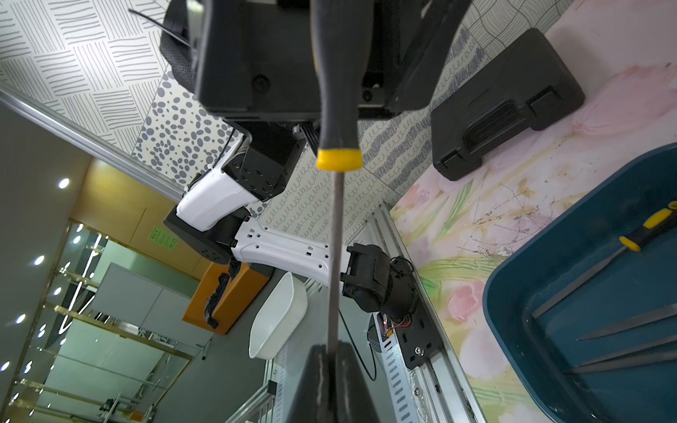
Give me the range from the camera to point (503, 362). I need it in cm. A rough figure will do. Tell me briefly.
Approximately 34cm.

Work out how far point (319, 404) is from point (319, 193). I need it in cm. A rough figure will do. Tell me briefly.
Just about 67cm.

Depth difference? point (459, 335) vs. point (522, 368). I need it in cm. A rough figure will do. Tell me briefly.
Depth difference is 13cm.

